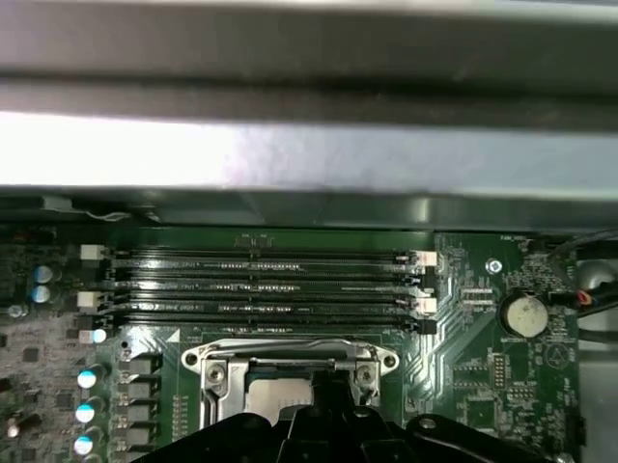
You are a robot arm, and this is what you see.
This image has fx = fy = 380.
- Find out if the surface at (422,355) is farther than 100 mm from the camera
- yes
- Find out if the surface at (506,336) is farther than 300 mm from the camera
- no
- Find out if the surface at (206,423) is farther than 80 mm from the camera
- yes
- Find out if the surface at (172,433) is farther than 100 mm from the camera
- yes
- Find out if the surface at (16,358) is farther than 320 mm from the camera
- no
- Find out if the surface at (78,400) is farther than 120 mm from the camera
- yes
